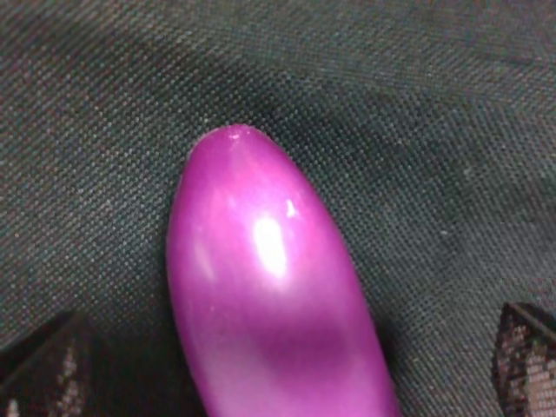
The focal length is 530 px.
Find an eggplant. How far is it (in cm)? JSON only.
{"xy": [270, 295], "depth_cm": 12.0}
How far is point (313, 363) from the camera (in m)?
0.12
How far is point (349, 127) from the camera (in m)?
0.16
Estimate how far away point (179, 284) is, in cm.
12.9
